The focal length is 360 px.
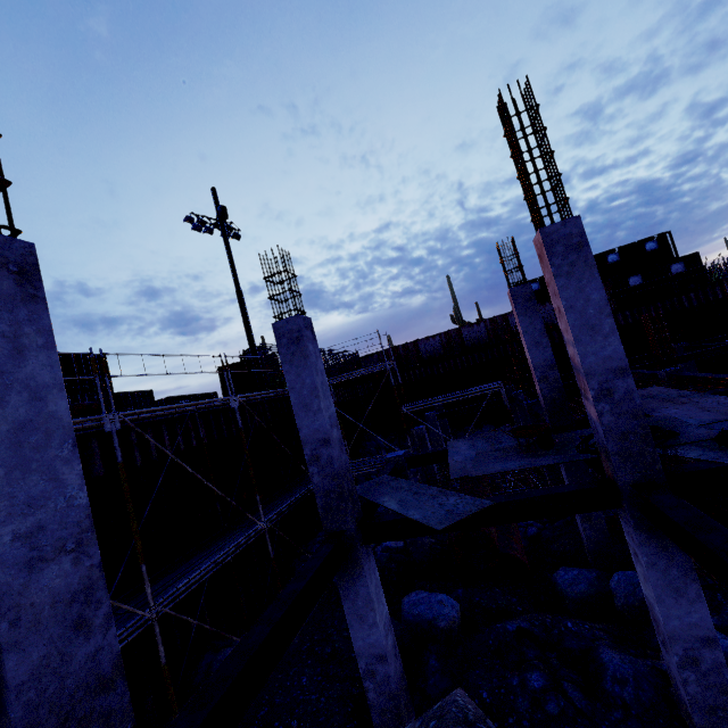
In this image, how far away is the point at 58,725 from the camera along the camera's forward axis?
7.12 feet

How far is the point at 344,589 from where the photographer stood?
22.2 feet

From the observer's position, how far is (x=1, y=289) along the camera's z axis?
2.51 meters

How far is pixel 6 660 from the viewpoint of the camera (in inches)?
80.4

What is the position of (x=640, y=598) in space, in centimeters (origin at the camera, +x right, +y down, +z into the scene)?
(629, 533, 827)

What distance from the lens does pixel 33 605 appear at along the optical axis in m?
2.21

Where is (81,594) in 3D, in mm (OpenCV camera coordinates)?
(-1910, 1556, 2459)

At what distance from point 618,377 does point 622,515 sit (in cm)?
227

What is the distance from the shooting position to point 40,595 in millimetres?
2258

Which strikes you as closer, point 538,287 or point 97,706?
point 97,706

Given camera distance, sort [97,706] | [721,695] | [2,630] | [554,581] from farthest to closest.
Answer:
[554,581] > [721,695] > [97,706] > [2,630]

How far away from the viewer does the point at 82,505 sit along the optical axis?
2613 millimetres

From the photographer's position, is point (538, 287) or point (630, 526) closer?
point (630, 526)

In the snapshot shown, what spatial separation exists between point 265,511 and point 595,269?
38.0 feet

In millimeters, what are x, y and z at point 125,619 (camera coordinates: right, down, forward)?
(-4644, 4977, 7094)

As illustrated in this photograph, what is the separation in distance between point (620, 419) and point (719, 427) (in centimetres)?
302

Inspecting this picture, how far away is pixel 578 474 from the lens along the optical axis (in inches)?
398

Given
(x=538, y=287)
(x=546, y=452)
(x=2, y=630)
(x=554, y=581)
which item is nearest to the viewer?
(x=2, y=630)

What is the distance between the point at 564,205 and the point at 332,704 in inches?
403

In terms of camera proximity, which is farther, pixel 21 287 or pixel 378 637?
pixel 378 637

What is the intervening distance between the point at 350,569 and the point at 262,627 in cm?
268

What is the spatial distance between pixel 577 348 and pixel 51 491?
21.0ft

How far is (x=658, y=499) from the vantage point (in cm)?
479
